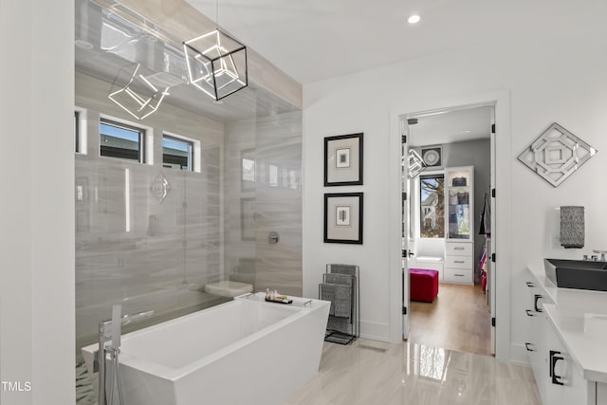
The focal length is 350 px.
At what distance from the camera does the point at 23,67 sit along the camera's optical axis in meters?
1.32

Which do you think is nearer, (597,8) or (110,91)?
(110,91)

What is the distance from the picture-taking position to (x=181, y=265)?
9.37 feet

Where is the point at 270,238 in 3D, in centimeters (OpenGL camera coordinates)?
(-39, -43, -412)

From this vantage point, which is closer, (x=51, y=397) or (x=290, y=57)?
(x=51, y=397)

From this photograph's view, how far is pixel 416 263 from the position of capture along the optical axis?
6887 millimetres

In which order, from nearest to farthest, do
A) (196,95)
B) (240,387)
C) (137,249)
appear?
(240,387) < (137,249) < (196,95)

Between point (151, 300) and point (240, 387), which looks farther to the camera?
point (151, 300)

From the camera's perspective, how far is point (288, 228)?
13.8ft

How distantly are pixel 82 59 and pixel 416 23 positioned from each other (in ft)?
8.36

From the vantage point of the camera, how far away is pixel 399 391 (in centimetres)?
264

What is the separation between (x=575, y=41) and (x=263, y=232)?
3446mm

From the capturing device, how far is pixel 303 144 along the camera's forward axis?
14.0 feet

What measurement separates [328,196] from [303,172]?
0.46 meters

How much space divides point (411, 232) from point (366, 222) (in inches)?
155

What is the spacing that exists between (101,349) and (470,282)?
20.9 ft

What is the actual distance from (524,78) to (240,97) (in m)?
2.64

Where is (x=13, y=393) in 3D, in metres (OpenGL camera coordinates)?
(-1.04, -0.68, -1.24)

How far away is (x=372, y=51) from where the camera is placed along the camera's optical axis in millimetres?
3461

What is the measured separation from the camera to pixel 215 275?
3.17 metres

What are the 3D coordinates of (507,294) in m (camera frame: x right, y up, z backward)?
(1.86, -0.84, -3.14)

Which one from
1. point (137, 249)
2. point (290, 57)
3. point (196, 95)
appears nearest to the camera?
point (137, 249)

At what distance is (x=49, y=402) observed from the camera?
135 centimetres
